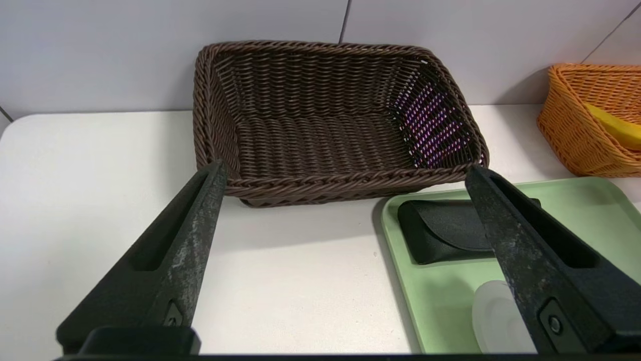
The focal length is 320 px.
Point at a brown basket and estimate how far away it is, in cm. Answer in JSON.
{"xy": [330, 185], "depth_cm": 29.0}
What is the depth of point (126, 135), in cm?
40.5
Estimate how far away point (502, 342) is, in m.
0.301
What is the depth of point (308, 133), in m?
0.435
